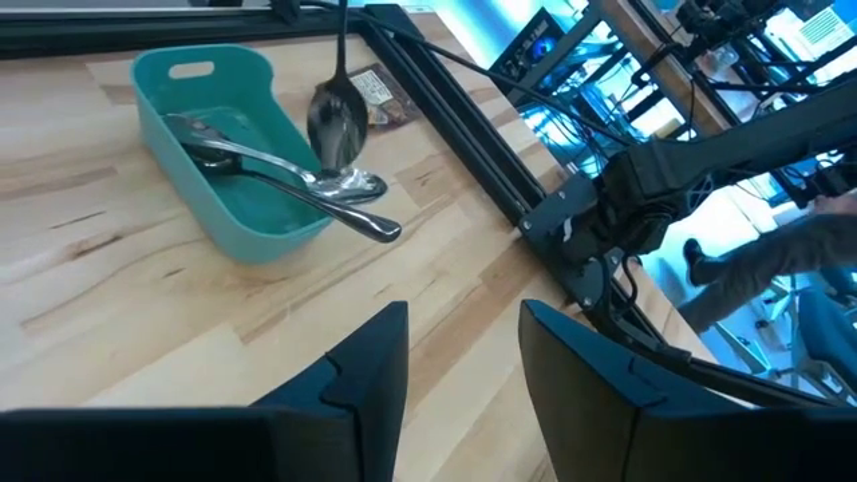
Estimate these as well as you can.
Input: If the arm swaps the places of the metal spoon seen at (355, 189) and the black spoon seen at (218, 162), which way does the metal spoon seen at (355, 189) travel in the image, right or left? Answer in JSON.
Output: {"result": "left"}
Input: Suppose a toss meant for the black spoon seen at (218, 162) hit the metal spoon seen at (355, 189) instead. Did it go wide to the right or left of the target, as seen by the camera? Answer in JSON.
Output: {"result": "right"}
